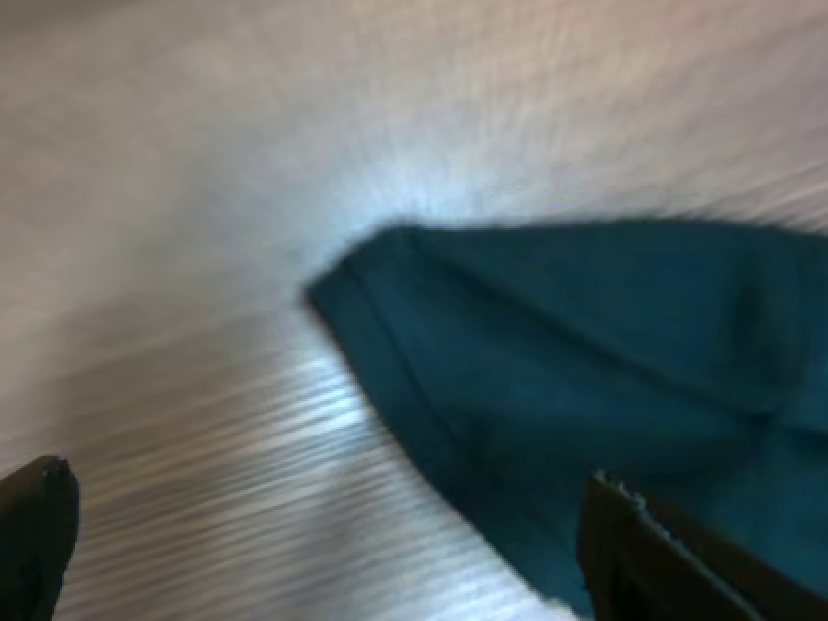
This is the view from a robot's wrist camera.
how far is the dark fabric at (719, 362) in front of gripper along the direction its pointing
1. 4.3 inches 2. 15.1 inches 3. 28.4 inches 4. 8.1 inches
1
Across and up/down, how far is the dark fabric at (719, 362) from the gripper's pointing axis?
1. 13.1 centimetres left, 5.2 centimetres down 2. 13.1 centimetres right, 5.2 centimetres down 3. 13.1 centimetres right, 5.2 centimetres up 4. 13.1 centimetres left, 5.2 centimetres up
2
